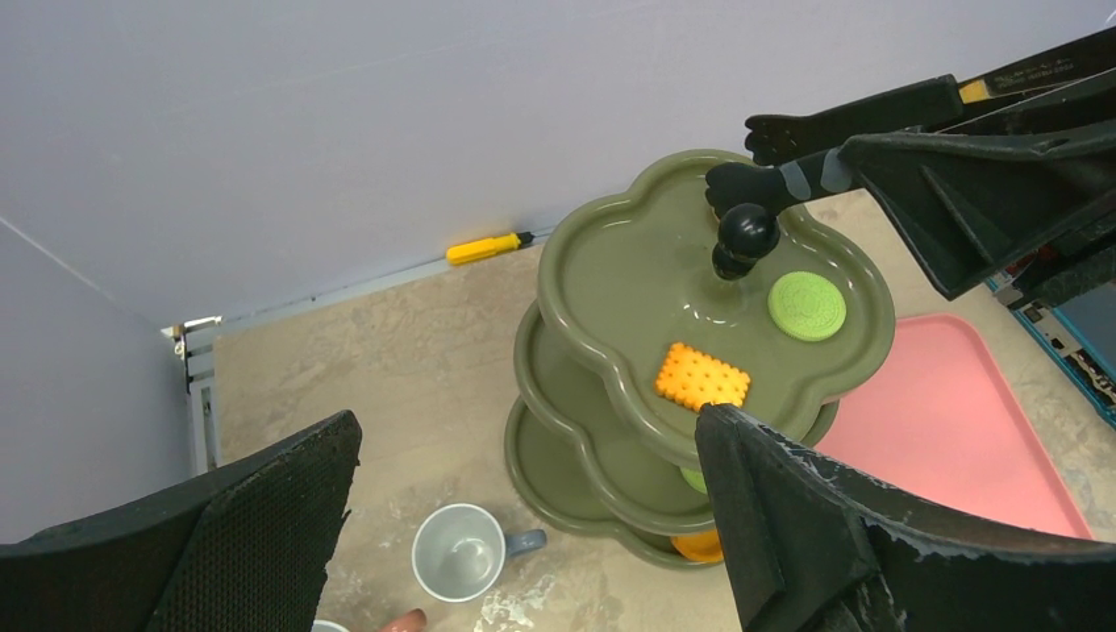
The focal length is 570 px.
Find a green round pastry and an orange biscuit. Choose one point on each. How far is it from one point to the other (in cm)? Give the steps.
Green round pastry: pixel (803, 299), depth ≈ 32.8 cm
Orange biscuit: pixel (699, 381), depth ≈ 30.1 cm
Gap in the image plane ≈ 8.0 cm
Depth gap = 32.8 - 30.1 = 2.7 cm
Straight-line distance = √(gap in the image plane² + depth gap²) = √(8.0² + 2.7²) = 8.4 cm
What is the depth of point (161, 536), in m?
0.07
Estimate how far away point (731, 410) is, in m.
0.14
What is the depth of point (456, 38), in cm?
44.1
